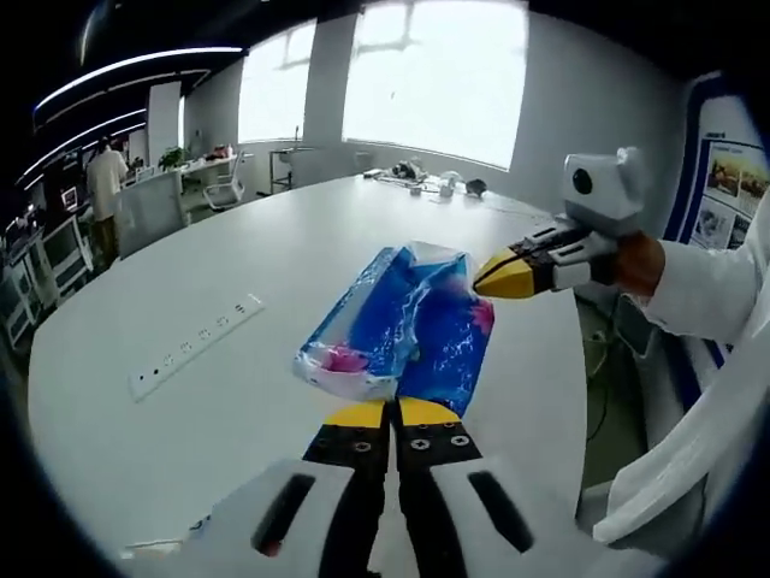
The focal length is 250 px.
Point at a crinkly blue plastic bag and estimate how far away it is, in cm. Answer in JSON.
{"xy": [407, 331], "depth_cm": 14.4}
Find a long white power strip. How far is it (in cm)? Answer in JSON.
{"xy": [207, 334], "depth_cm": 33.1}
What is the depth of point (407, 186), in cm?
130.1
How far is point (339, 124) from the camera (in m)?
2.296
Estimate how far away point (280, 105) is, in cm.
256.1
